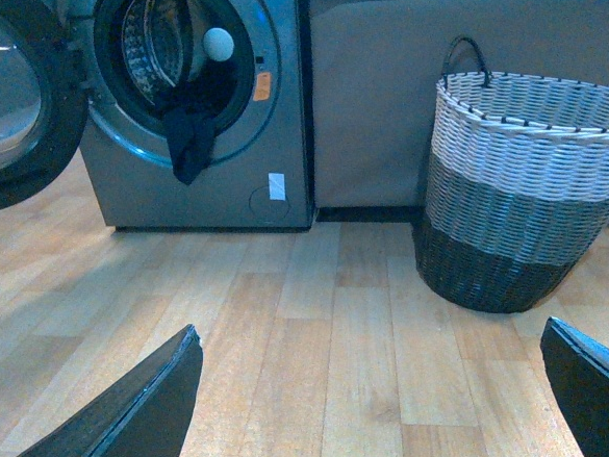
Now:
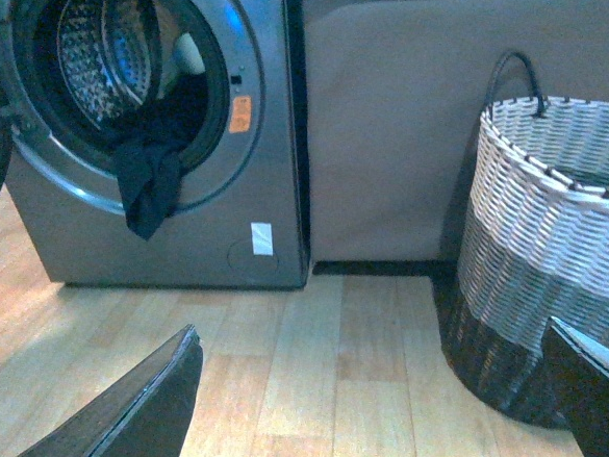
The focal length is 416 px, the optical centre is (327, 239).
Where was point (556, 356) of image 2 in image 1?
on the gripper
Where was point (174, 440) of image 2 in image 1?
on the gripper
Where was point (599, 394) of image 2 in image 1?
on the gripper
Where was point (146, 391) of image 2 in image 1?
on the gripper
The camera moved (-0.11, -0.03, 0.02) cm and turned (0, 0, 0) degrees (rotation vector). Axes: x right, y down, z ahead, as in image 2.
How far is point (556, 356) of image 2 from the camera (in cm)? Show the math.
Match in image 1: it moves with the camera, so can't triangulate
Depth by eye ≈ 9.4 cm
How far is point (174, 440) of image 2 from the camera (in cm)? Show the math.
Match in image 1: it moves with the camera, so can't triangulate
Depth by eye ≈ 8.7 cm
